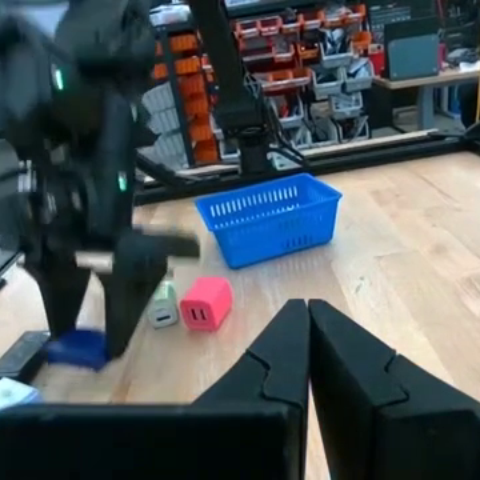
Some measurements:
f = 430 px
In reality, the blue basket at pixel column 268, row 219 is 0.14 m wide.
Of the two, the red charger block and the blue basket at pixel column 268, row 219, the farther is the blue basket.
